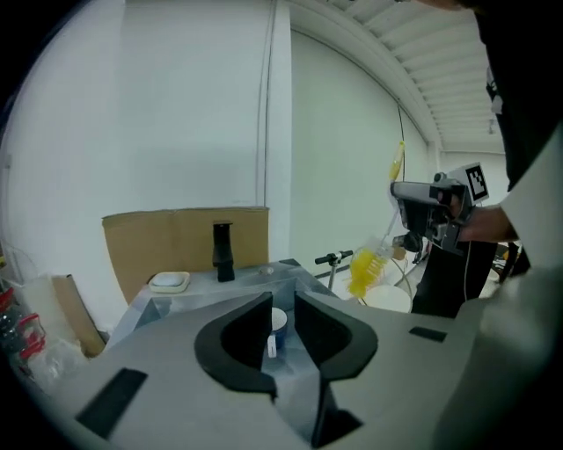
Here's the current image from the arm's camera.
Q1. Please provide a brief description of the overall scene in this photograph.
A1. The photograph shows an indoor workspace with pale walls, viewed through a wide-angle camera with dark gripper jaws in the foreground. A grey work surface with a brown cardboard panel behind it lies ahead. On the right, a person's arm is beside a handheld device bearing a black-and-white marker, near a bright yellow object.

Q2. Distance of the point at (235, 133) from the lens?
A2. 395 mm.

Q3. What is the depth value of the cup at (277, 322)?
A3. 252 mm.

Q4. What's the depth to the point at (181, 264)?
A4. 368 mm.

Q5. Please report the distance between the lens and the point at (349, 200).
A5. 920 mm.

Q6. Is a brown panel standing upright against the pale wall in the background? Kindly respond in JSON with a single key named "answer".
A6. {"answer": "yes"}

